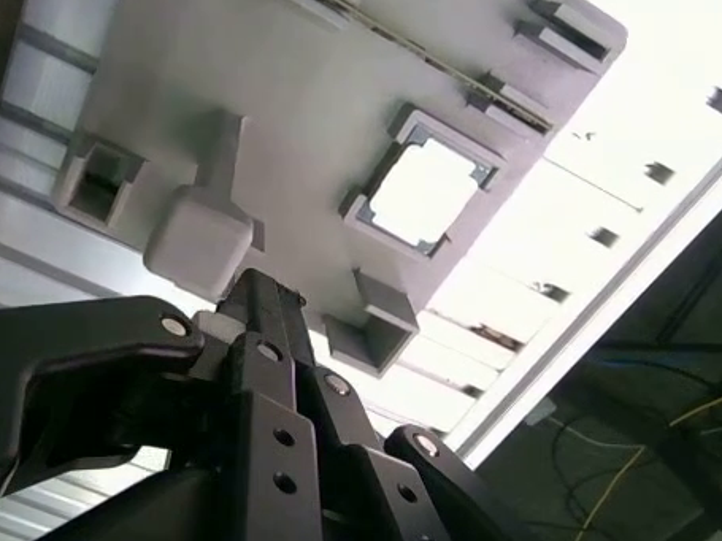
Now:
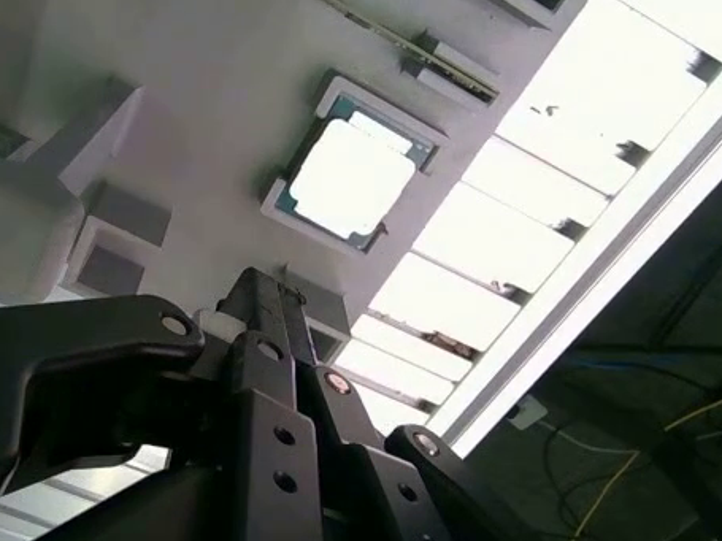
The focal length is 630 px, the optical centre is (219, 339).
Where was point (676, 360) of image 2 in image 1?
[681, 358]
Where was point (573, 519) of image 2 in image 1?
[581, 511]
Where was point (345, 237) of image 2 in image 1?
[414, 244]
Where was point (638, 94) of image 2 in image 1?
[665, 123]
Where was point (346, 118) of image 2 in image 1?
[421, 144]
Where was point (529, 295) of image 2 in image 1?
[566, 294]
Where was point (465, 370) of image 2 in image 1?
[508, 359]
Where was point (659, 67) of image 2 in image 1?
[684, 103]
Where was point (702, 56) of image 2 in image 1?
[718, 91]
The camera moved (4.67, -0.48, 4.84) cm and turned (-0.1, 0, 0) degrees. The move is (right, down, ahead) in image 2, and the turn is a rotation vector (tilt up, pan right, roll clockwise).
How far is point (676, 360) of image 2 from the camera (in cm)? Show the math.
Match in image 1: (681, 358)
Lens distortion: small
Without the rotation = (681, 358) rotated by (0.1, 0, 0) degrees = (681, 357)
Disparity in x = 681 - 676 = 5 px, too small to triangulate
Depth by eye: about 123.6 cm
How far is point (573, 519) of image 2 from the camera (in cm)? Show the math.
Match in image 1: (581, 511)
Lens distortion: small
Without the rotation = (581, 511) rotated by (0.1, 0, 0) degrees = (581, 510)
Disparity in y = 510 - 519 = -9 px, too small to triangulate
Depth by eye: about 152.0 cm
